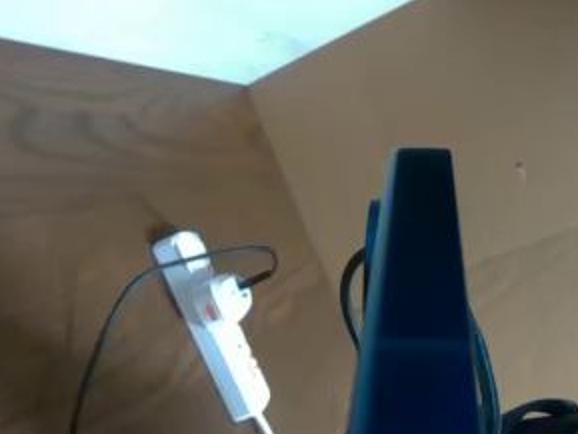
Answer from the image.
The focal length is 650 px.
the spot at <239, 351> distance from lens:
71.2 cm
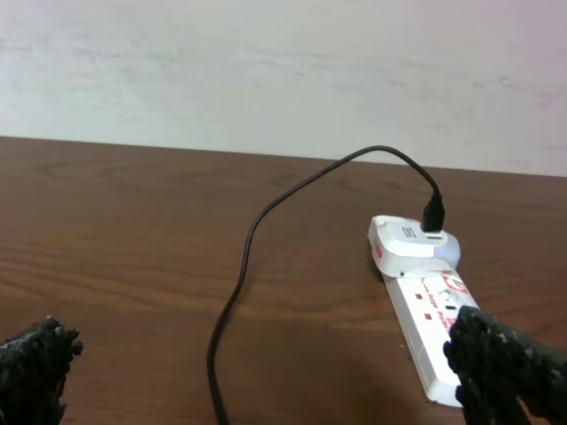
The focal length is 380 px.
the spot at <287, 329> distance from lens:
31.2 cm
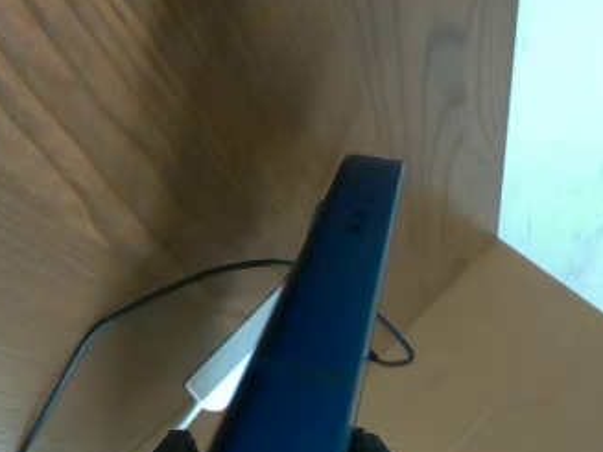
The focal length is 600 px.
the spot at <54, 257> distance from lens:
30.8 cm
